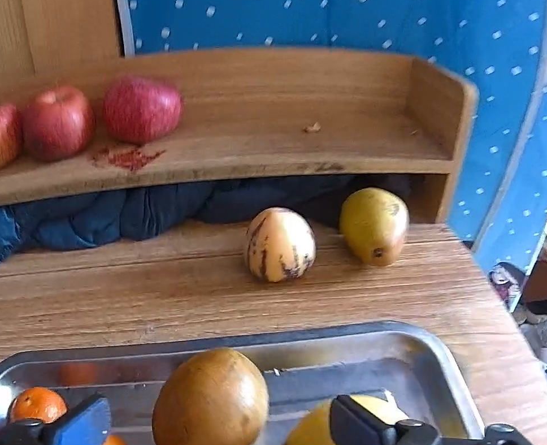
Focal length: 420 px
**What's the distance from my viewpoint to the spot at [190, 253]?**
About 341 millimeters.

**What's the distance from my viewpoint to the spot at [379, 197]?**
About 324 millimeters.

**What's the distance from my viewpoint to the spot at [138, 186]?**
About 344 millimeters.

